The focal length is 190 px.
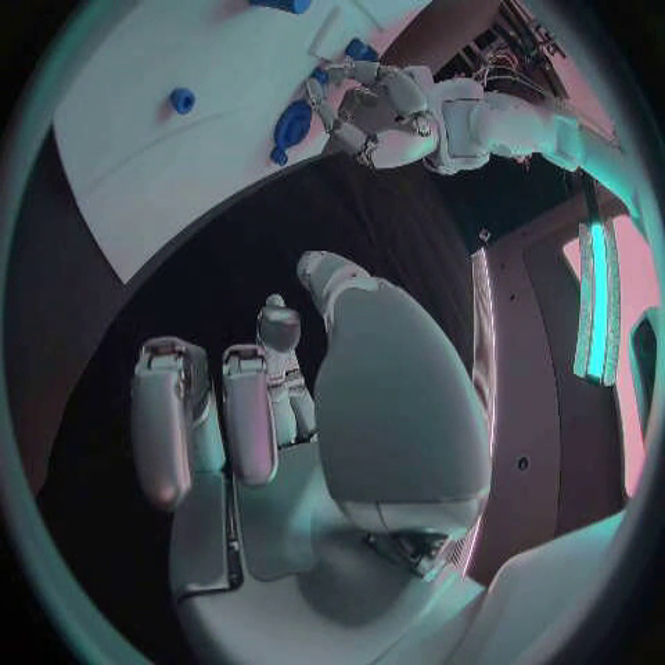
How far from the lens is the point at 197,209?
16.7 cm

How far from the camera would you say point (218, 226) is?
226 mm

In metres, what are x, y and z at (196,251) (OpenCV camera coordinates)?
(-0.176, -0.086, 0.204)

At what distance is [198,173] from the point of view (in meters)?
0.13

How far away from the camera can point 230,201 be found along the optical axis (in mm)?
217

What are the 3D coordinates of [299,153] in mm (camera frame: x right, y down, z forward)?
(-49, -252, 270)

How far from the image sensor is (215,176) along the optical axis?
155mm

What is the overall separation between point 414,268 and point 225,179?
1170 mm

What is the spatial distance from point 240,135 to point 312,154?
0.22m

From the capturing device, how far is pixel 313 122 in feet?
0.72

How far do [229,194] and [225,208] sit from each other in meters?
0.02

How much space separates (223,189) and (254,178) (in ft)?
0.19

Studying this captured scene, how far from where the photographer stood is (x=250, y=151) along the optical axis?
171 millimetres

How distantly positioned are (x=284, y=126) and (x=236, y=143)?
0.217ft

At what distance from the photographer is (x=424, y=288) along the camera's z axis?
3.783 feet

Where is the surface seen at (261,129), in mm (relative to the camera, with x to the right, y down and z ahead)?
(-75, -182, 155)

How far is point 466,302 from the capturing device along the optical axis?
6.002 feet

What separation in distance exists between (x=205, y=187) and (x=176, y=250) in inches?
3.14
